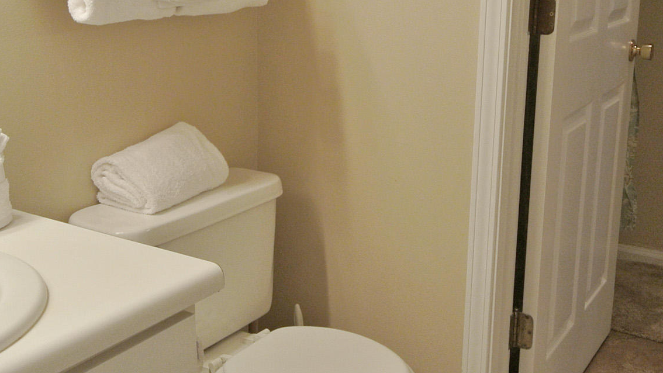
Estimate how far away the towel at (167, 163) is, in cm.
180.2
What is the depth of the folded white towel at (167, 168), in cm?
180.2
